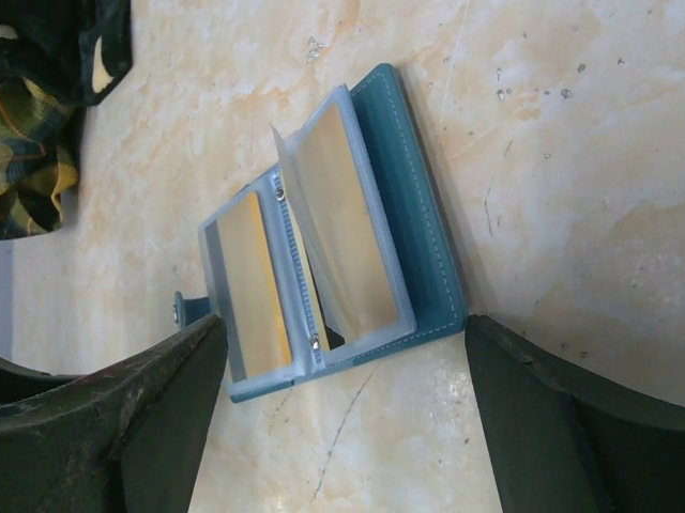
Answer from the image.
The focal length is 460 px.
Prompt: what depth is the point at (502, 432) at
Report lengths in cm. Just the number.
Response: 11.4

Prompt: what's the real distance the point at (81, 154) to the point at (502, 432)
Report lengths in cm. Just the number.
Response: 47.0

Prompt: Please report the distance between the lens and the point at (81, 154). Report lengths in cm. Just the number.
Response: 45.4

Prompt: What's the distance from my viewpoint to the point at (599, 358)? Report lengths in cm. Just the number.
Response: 12.5

Prompt: Checking: how far is the point at (181, 245) from my camera right now? Report lengths in cm. Just the number.
Response: 30.3

Prompt: Please identify which of the point at (258, 463) and the point at (480, 485) is nearest the camera.
Response: point at (480, 485)

Prompt: So how far away from us is the point at (547, 156) in this picture? Report lengths in cm. Just the number.
Response: 13.6

